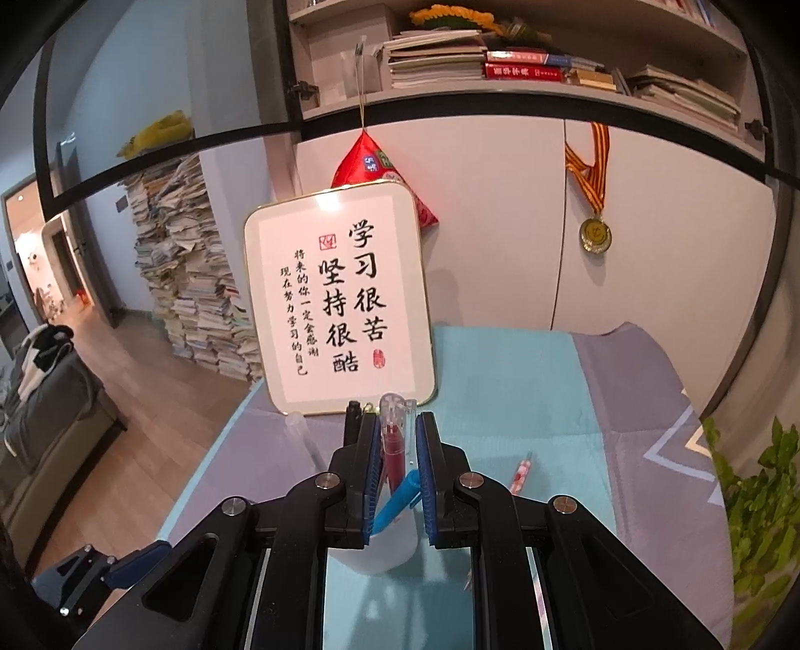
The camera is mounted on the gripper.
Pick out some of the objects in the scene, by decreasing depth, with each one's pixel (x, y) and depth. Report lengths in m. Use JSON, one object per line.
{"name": "paper stack", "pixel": [181, 256], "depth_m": 0.927}
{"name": "red hanging sachet", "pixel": [365, 162], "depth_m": 0.438}
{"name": "gold medal", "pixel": [595, 235], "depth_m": 0.425}
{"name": "framed calligraphy sign", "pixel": [339, 304], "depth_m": 0.313}
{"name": "pink patterned pen", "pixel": [516, 486], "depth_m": 0.232}

